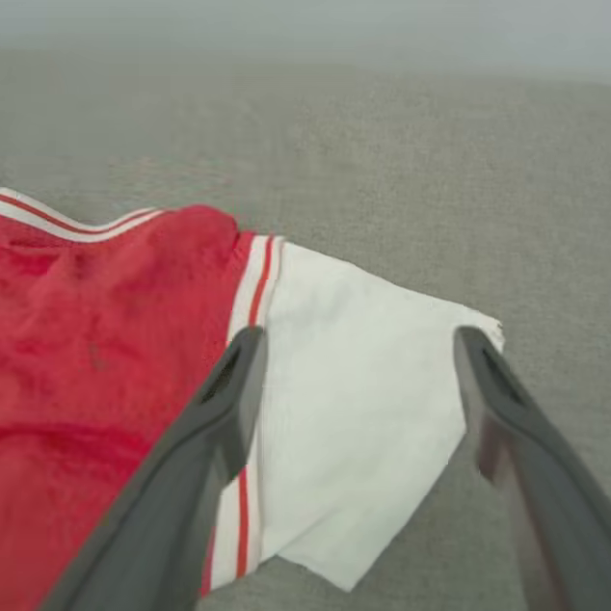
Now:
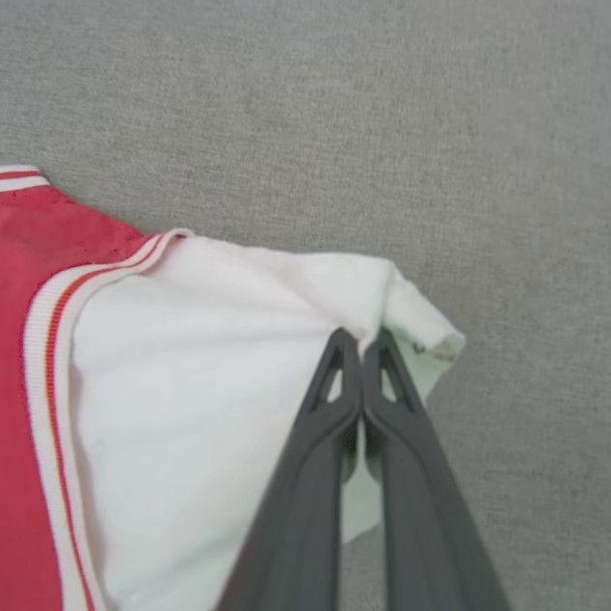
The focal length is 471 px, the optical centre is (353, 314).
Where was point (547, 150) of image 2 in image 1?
[553, 175]
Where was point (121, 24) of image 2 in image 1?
[228, 113]
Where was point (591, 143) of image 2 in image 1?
[586, 169]
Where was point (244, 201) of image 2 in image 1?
[325, 216]
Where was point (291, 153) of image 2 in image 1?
[359, 185]
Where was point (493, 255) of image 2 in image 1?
[523, 245]
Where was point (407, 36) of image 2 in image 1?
[436, 111]
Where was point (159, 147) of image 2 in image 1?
[260, 185]
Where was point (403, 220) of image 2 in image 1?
[449, 223]
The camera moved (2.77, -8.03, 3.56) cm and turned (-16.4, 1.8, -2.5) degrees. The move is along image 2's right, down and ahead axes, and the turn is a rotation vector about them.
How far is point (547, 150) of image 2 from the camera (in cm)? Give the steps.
In image 1: (553, 175)
Lens distortion: small
Corrected for the turn = (553, 175) rotated by (16.4, -1.8, 2.5) degrees = (571, 24)
Parallax in y = 24 - 150 = -126 px
Pixels from centre = 24 - 314 = -290 px
Depth = (focal length * move down - pixels from centre * move ahead) / parallax = (471 * (-8.03) - (-290) * 3.56) / (-126) = (-3782.13 - (-1032.4)) / (-126) = -2749.73 / (-126) = 21.8 cm
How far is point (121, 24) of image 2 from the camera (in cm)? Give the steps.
In image 1: (228, 113)
Lens distortion: too large to triangulate
Depth by eye ~ 22.6 cm
